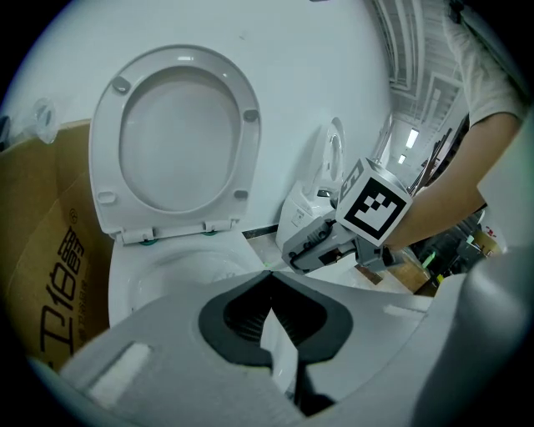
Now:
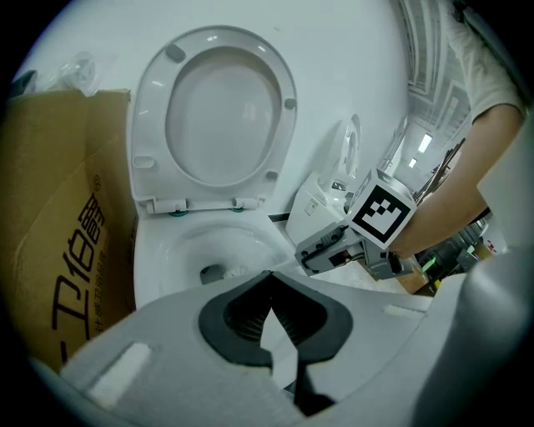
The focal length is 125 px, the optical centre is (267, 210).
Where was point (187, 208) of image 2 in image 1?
[155, 236]
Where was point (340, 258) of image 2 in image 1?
moved
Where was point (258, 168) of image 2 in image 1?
[223, 189]
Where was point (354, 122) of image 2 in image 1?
[335, 125]
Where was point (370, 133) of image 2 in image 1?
[355, 135]
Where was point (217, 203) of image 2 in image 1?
[186, 228]
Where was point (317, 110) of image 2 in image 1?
[294, 117]
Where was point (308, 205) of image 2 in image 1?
[294, 216]
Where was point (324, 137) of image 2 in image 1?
[306, 144]
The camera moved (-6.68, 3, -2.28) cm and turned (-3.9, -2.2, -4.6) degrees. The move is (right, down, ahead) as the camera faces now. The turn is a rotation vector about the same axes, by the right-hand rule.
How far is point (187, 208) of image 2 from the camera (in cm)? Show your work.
Match in image 1: (155, 236)
Lens distortion: too large to triangulate
Estimated depth ≈ 27.6 cm
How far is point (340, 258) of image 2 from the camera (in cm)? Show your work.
Match in image 1: it moved, so can't triangulate
Estimated depth ≈ 17.3 cm
